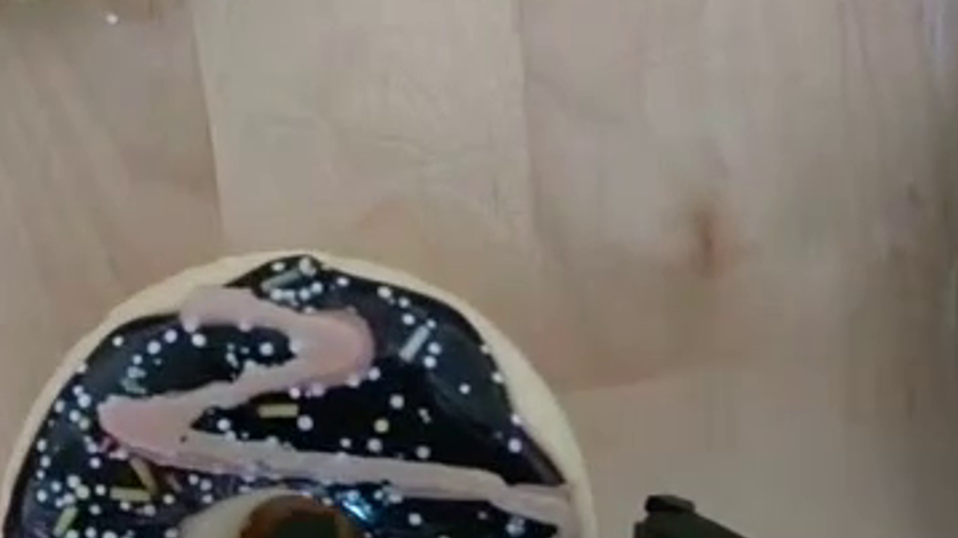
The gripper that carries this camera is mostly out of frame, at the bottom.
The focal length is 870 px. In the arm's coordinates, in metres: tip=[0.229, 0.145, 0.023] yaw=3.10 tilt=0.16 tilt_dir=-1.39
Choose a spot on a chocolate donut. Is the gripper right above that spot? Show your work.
Chocolate donut: at (453, 421)
Where the gripper would land: (484, 519)
Offset right in the picture ≈ -0.005 m
Offset up in the picture ≈ 0.013 m
Picture right, in the arm's axes = (cos(yaw), sin(yaw)) = (cos(3.10), sin(3.10)) = (-0.999, 0.042)
Picture up, in the arm's axes = (-sin(yaw), cos(yaw)) = (-0.042, -0.999)
Move = offset right × picture right + offset up × picture up = -0.005 × (-0.999, 0.042) + 0.013 × (-0.042, -0.999) = (0.004, -0.013) m
Goal = tip + move = (0.229, 0.145) + (0.004, -0.013) = (0.233, 0.132) m
Length of the move = √(0.004² + (-0.013)²) = 0.014 m
Lined up (within 0.02 m)? 0.014 < 0.02, so yes
